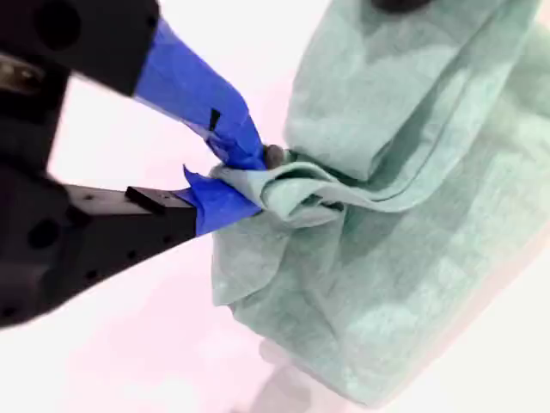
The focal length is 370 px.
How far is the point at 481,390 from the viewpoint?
151 millimetres

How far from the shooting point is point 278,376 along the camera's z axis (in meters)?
0.200

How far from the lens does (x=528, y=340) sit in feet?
0.487

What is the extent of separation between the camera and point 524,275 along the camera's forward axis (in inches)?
6.20

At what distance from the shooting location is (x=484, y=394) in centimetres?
15.0

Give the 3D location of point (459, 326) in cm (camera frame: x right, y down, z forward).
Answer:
(7.0, 6.0, 16.1)

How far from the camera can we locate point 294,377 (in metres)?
0.194

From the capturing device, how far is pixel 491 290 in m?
0.159

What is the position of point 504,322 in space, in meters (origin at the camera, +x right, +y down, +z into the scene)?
(0.086, 0.056, 0.155)

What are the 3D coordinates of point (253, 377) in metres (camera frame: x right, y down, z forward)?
(-0.023, 0.109, 0.208)

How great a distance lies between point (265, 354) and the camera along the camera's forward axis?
0.689 ft

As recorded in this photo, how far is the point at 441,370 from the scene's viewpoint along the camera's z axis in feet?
0.528
